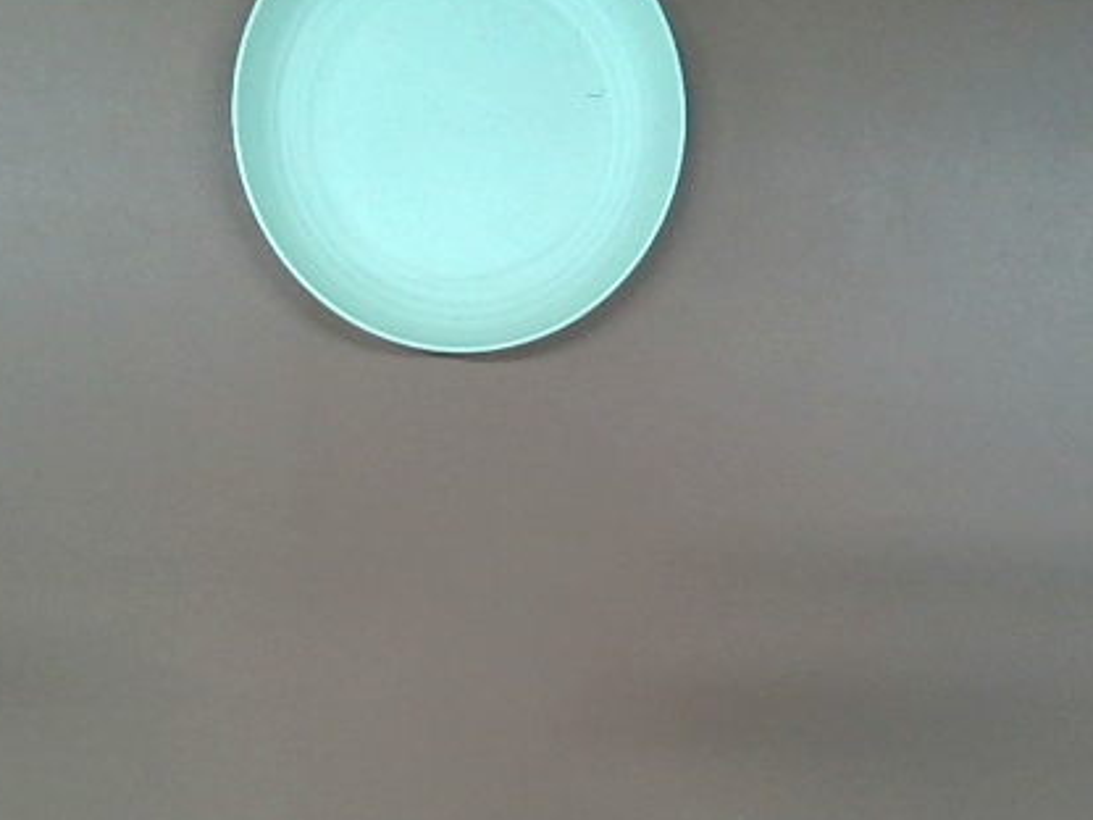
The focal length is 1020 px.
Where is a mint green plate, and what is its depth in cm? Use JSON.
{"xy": [463, 111], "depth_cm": 52.2}
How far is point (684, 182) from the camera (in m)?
0.534
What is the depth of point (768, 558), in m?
0.578
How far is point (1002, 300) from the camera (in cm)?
55.0
